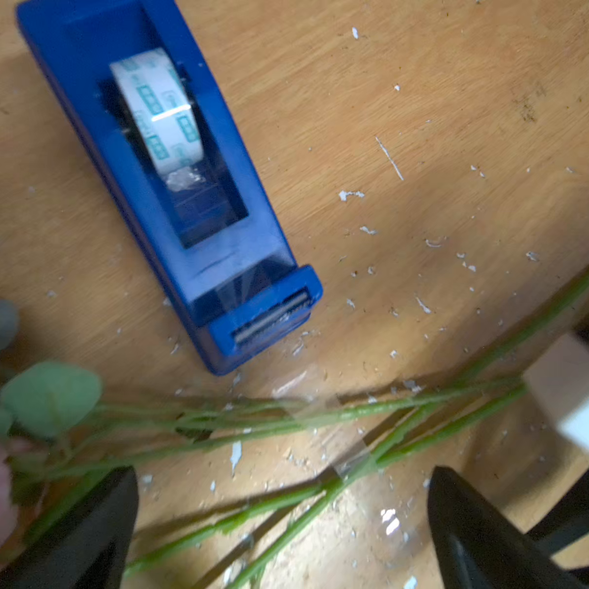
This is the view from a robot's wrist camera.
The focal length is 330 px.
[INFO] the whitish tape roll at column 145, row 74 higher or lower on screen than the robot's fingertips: Higher.
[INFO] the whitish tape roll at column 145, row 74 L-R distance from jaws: Left: 4cm.
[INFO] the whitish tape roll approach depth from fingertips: 7cm.
